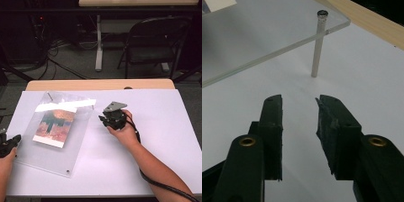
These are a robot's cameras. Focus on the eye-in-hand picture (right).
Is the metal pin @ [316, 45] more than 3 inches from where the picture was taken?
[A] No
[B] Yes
B
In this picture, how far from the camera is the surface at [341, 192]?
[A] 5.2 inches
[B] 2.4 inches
A
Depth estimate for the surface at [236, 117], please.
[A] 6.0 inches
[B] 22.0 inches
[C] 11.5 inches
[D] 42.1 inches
A
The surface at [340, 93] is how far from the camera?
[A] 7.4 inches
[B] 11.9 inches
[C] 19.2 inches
A
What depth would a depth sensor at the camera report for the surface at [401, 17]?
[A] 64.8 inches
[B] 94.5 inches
A
